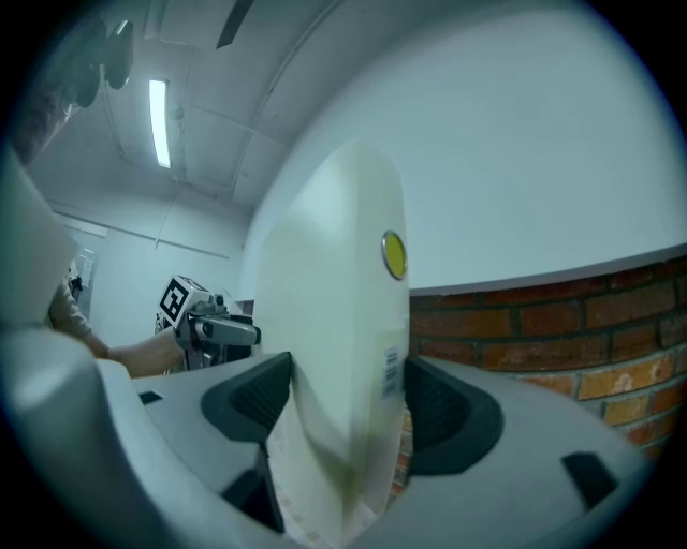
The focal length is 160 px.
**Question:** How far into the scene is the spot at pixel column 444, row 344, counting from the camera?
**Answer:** roughly 11.0 in

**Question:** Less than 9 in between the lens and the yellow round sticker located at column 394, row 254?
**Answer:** yep

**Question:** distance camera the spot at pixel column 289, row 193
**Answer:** roughly 34.8 in

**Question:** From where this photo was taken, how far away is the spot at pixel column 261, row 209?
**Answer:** roughly 67.5 in

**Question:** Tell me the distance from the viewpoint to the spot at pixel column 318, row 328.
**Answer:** roughly 3.2 in

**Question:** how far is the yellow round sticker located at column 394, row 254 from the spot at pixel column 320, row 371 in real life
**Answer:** roughly 2.9 in

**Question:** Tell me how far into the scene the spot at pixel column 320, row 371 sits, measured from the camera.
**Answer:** roughly 2.9 in

